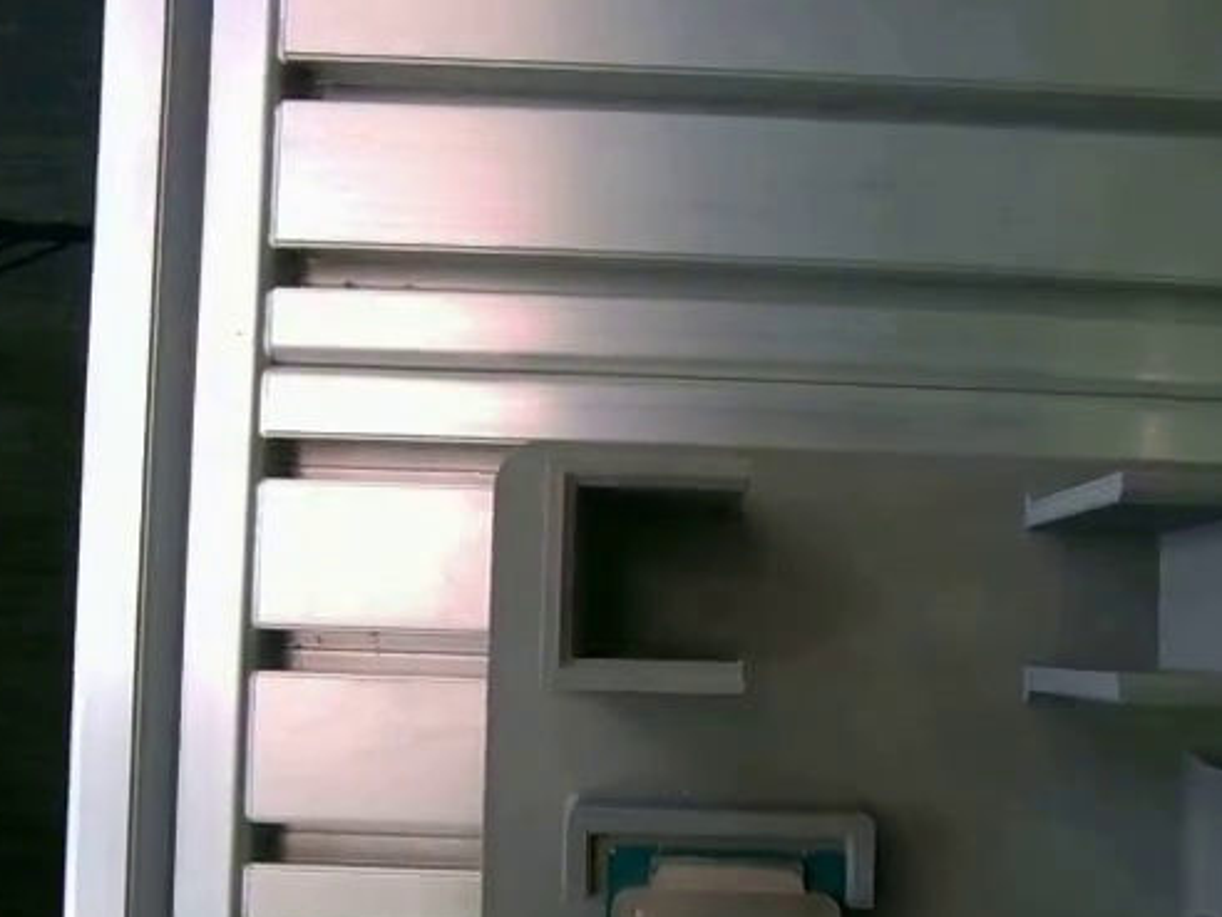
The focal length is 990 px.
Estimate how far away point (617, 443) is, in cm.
20.5
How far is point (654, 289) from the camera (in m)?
0.208
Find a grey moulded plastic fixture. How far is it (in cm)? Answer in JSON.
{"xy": [1185, 565], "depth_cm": 19.0}
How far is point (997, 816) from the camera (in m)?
0.198
